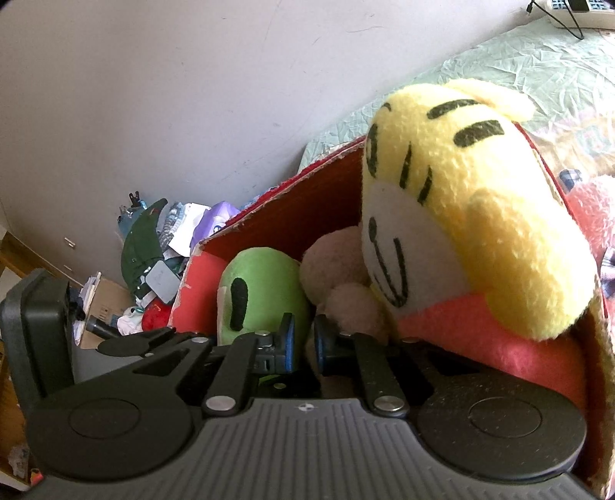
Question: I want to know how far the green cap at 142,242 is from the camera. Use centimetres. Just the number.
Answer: 63.6

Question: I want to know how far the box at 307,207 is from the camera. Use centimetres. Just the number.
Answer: 22.0

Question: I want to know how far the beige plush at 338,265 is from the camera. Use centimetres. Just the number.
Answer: 17.1

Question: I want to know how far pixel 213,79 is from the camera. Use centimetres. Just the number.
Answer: 50.9

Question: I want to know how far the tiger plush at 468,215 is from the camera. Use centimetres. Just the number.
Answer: 6.4

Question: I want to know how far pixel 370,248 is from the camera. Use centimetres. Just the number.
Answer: 12.2

